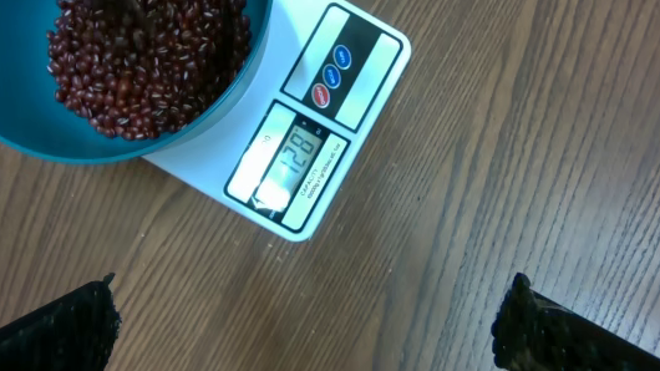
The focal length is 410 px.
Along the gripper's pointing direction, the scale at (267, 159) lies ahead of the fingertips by 15.9 centimeters.
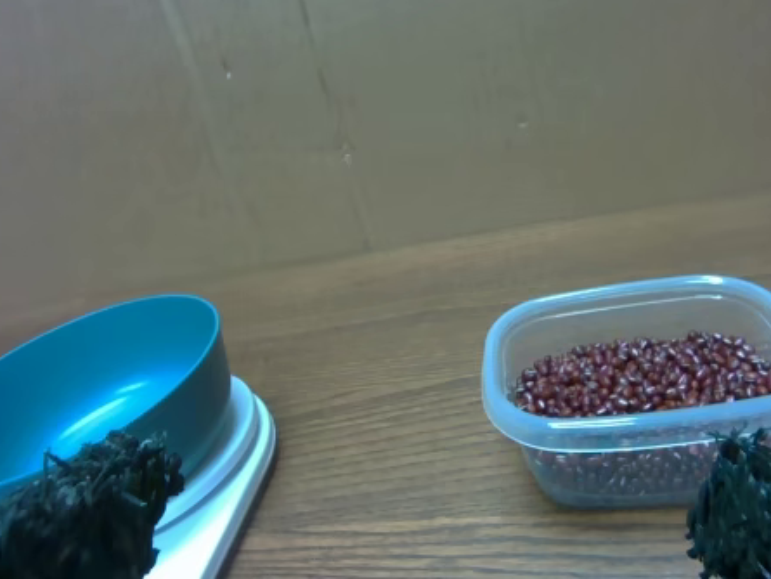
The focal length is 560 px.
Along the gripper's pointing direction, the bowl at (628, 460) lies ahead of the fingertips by 12.1 centimeters.
